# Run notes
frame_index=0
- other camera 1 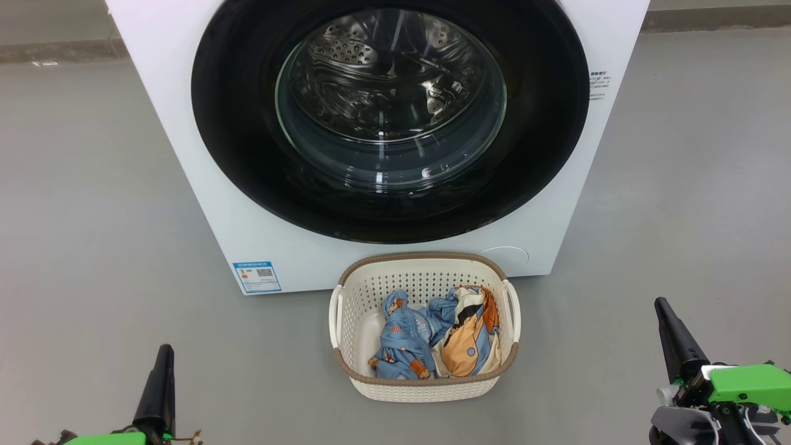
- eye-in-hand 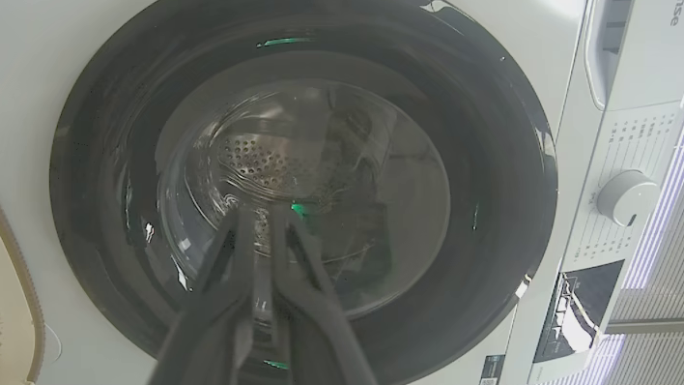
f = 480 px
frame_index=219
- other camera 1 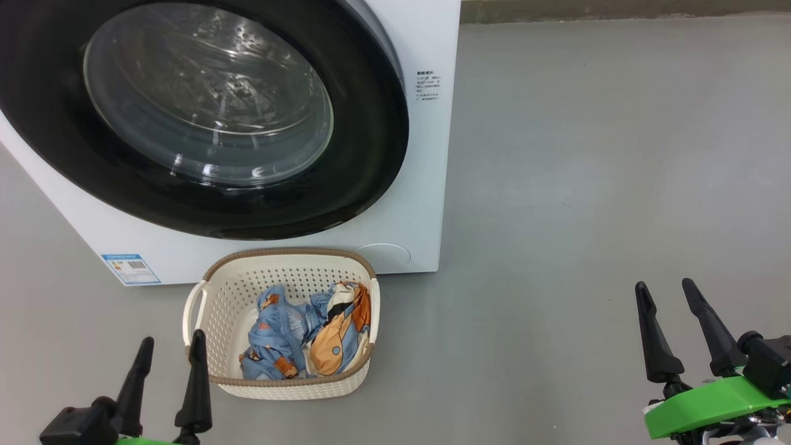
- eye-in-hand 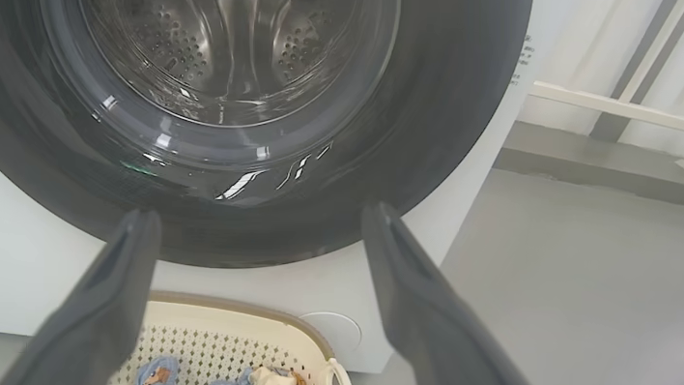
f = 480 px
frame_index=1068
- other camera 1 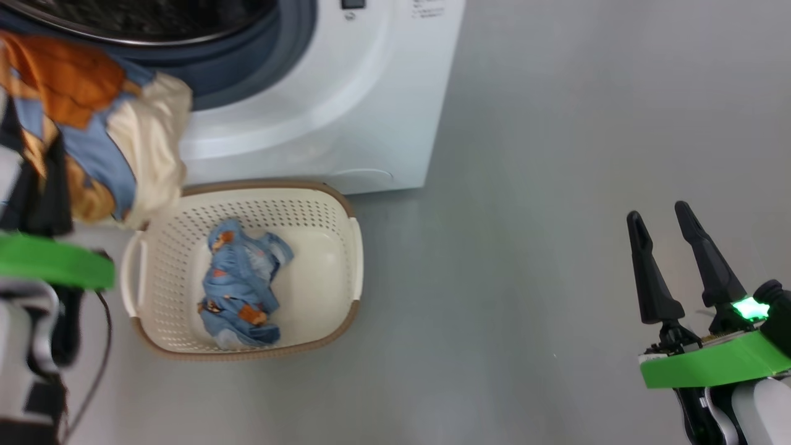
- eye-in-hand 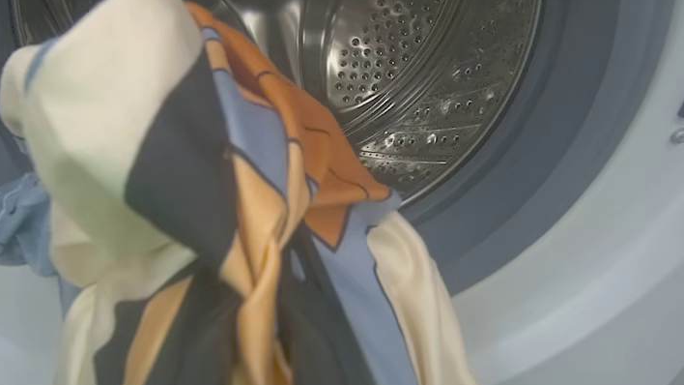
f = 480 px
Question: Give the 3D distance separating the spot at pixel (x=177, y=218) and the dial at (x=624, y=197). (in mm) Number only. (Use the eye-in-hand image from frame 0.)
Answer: 433

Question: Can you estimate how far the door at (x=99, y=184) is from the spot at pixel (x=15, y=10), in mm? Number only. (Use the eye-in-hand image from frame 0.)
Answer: 165

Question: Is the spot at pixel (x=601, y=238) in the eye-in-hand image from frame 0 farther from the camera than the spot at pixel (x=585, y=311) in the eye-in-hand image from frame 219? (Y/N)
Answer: N.

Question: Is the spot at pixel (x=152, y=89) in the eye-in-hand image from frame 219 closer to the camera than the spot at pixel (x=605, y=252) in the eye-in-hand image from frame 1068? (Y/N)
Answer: N.

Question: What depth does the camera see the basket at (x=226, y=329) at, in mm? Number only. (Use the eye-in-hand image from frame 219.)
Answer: 554

